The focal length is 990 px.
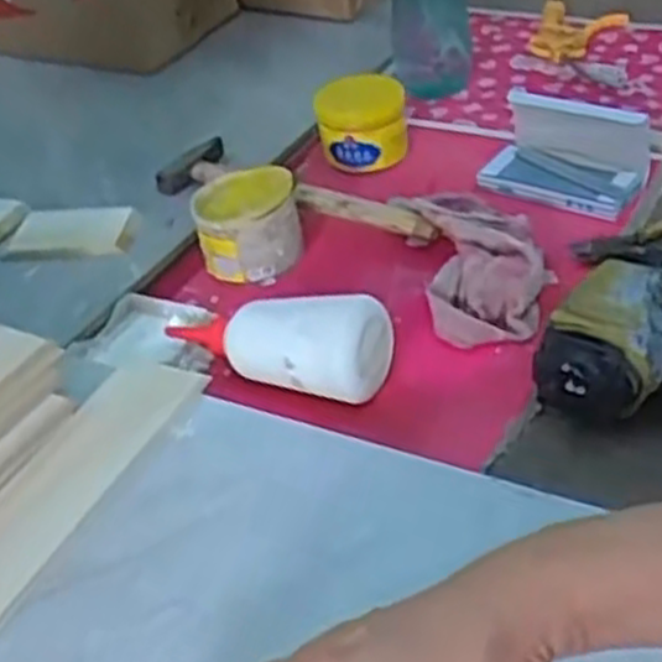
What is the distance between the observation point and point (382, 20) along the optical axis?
1.101m

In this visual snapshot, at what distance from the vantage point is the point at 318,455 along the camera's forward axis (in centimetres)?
56.7

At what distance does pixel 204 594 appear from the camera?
512mm

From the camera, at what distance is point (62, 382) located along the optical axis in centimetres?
63.7

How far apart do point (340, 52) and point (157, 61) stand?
0.206 meters

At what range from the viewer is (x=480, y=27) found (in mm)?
1098

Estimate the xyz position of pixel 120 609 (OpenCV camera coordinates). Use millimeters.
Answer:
(-102, 134, 515)

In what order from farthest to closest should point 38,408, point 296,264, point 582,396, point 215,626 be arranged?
point 296,264
point 38,408
point 582,396
point 215,626

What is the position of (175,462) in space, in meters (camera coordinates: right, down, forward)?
(-0.087, 0.073, 0.581)

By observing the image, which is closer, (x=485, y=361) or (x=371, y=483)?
(x=371, y=483)

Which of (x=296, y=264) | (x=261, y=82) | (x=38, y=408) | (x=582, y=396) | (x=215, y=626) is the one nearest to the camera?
(x=215, y=626)

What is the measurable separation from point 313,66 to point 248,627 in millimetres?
686

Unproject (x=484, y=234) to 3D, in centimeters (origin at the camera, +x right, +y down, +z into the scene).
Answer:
(10.9, -6.8, 69.3)

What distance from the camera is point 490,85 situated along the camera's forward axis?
0.969 meters

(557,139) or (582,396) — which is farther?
(557,139)

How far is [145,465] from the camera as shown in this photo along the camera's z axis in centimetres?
58.3

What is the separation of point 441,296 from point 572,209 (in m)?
0.158

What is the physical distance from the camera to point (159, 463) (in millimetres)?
583

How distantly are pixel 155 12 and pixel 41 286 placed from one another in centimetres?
42.7

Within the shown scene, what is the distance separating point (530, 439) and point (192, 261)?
0.316 m

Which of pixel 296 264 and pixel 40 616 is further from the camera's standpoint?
pixel 296 264

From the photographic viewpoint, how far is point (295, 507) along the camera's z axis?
54.1 cm

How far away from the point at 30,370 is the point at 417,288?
0.896ft
